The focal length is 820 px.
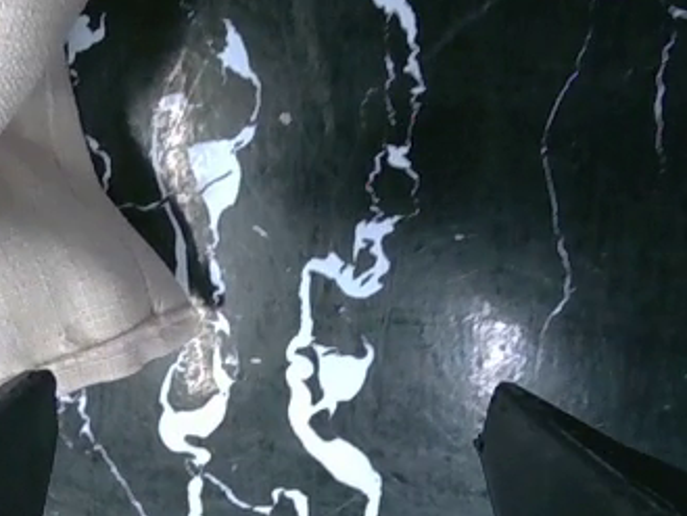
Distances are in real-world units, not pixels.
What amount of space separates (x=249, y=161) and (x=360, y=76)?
0.03 m

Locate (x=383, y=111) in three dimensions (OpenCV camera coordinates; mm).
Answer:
(9, -34, 192)

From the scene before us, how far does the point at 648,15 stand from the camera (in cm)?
17.7

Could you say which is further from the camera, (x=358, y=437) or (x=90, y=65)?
(x=358, y=437)

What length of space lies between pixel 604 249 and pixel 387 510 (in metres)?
0.09

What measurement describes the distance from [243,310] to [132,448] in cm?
6.0

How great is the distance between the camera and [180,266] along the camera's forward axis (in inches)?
8.45

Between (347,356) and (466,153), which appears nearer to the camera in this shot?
(466,153)

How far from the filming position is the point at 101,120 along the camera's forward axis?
0.672 ft

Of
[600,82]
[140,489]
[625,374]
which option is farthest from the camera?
[140,489]

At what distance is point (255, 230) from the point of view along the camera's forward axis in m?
0.21

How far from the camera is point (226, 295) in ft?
0.70

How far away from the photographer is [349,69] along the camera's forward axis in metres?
0.19

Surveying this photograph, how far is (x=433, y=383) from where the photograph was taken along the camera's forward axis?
0.21 m

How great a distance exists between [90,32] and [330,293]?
8.8 centimetres

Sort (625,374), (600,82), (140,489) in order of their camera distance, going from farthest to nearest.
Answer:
(140,489) → (625,374) → (600,82)

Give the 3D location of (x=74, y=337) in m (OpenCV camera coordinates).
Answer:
(-0.064, 0.019, 0.190)

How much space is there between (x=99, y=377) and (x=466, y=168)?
10.1 centimetres

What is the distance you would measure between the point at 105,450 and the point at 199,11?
5.13 inches

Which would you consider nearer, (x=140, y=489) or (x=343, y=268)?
(x=343, y=268)

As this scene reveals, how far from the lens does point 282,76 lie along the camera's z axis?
0.19 metres

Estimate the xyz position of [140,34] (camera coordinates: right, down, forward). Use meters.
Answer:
(-0.049, -0.054, 0.196)

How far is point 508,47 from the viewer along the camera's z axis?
0.18m
